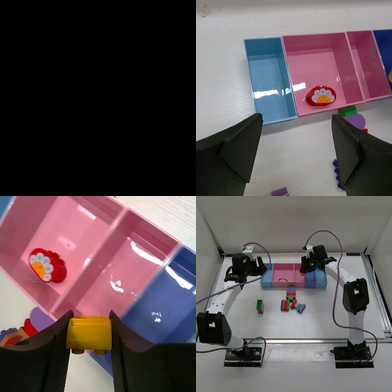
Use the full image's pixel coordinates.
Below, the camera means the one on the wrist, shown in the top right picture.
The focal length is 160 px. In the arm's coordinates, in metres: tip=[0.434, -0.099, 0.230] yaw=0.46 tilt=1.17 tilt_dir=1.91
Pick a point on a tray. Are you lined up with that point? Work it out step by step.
Tray: pixel (313, 36)
Where the gripper would land if lowered vertically: (274, 132)
Gap right in the image ≈ 0.069 m
Gap up in the image ≈ 0.202 m
Image right, in the arm's axes = (cos(yaw), sin(yaw)) = (cos(0.46), sin(0.46)) = (0.896, 0.444)
Image up, in the arm's axes = (-sin(yaw), cos(yaw)) = (-0.444, 0.896)
Move = gap right × image right + gap up × image up = 0.069 × (0.896, 0.444) + 0.202 × (-0.444, 0.896) = (-0.028, 0.212) m
Goal = tip + move = (0.434, -0.099) + (-0.028, 0.212) = (0.406, 0.113) m
Length of the move = √((-0.028)² + 0.212²) = 0.214 m
Lined up (within 0.02 m)? 0.214 ≥ 0.02, so no
